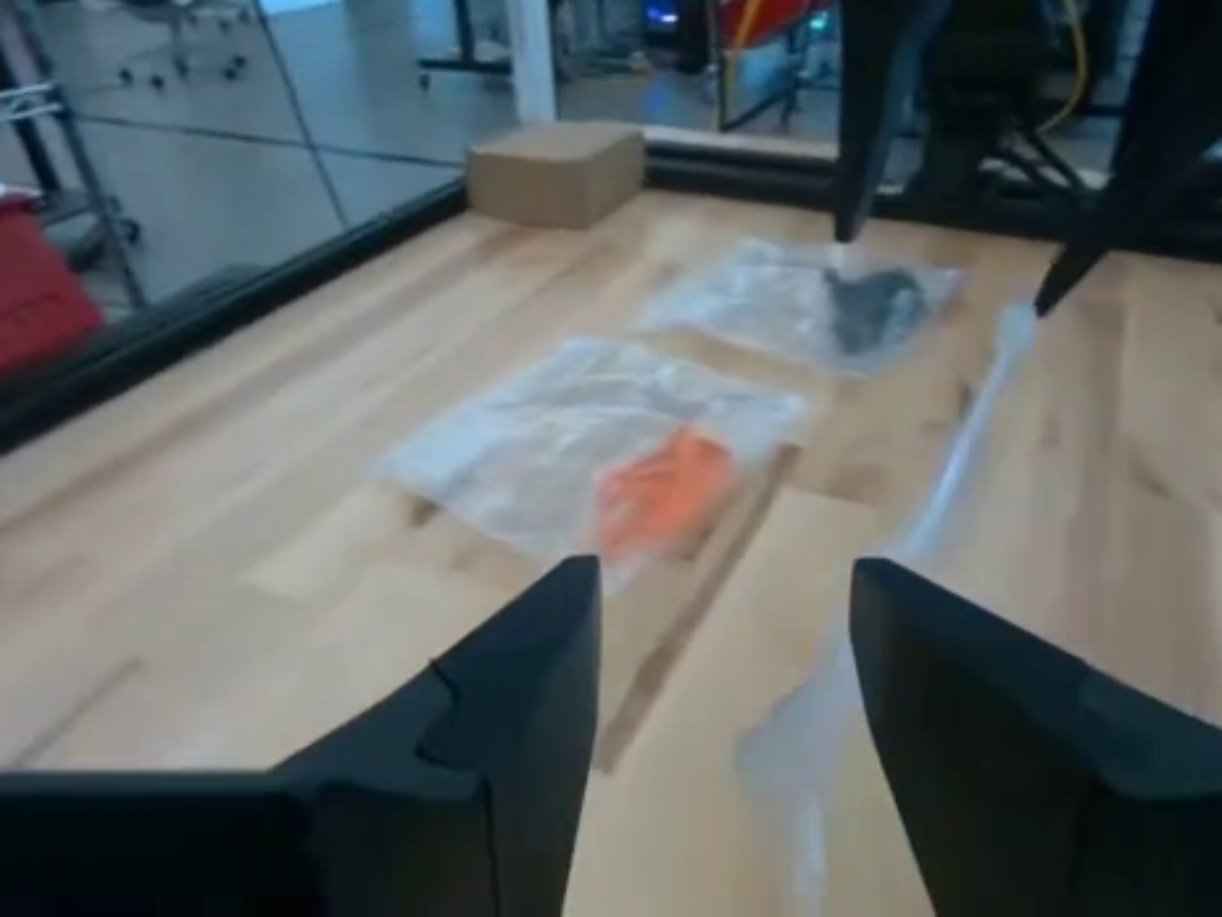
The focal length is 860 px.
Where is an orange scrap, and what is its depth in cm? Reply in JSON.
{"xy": [659, 494], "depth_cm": 37.4}
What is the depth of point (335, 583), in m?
0.339
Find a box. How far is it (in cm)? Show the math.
Location: (554, 177)
Opposite edges: (467, 175), (643, 175)
Span in pixels = 643 − 467 = 176 px
Physical span ≈ 14.2 cm
Distance = focal length × physical span ÷ span in pixels = 860 × 14.2 ÷ 176 = 69.4 cm
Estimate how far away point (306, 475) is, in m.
0.399
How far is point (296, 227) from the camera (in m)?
2.794
